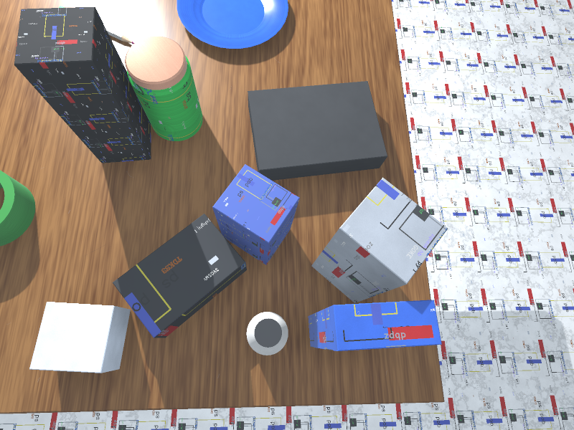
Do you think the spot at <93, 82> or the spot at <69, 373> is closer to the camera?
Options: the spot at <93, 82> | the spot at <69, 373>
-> the spot at <93, 82>
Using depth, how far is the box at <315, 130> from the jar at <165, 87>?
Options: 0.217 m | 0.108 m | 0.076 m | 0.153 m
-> 0.217 m
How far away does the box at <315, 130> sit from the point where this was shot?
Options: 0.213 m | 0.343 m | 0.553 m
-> 0.553 m
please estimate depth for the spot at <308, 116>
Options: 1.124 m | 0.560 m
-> 0.560 m
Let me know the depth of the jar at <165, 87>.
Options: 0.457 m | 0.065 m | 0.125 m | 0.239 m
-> 0.457 m
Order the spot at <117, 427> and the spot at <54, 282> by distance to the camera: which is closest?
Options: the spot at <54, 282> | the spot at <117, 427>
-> the spot at <54, 282>
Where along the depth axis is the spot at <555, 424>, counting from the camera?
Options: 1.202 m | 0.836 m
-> 1.202 m
